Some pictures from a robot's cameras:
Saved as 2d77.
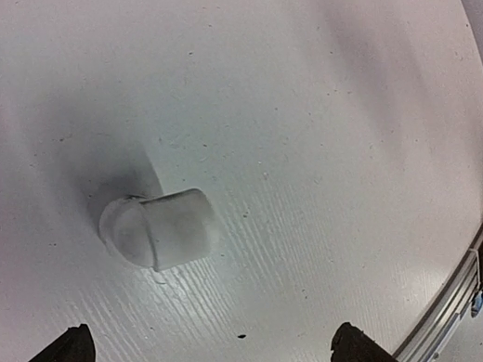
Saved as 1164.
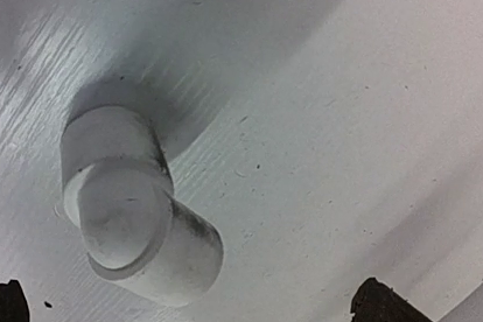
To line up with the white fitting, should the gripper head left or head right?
left
